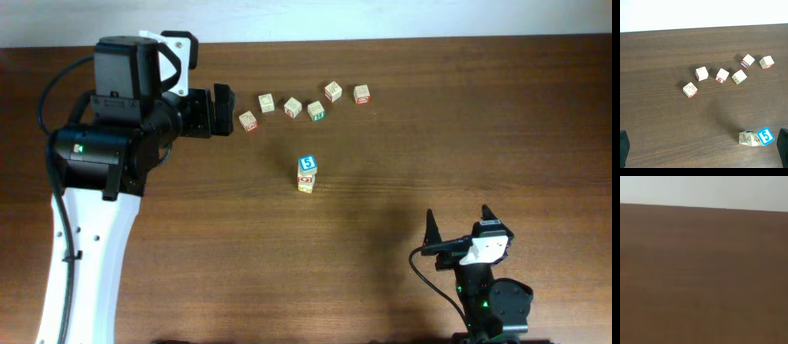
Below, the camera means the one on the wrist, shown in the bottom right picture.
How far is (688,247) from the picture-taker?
50.4cm

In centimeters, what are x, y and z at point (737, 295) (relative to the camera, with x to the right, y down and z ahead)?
(3.8, 4.1, 41.3)

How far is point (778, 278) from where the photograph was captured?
1.478ft

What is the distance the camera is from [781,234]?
55.5 centimetres

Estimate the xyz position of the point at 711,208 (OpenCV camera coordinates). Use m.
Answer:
(0.012, -0.090, 0.626)

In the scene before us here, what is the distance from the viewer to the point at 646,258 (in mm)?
471

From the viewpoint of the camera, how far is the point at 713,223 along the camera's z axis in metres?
0.578

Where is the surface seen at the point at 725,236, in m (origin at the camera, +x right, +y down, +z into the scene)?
(0.032, -0.036, 0.537)

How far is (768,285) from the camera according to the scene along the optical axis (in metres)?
0.435

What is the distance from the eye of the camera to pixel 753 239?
0.536 metres

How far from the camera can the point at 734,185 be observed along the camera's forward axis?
611mm

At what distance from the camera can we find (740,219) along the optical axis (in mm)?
592
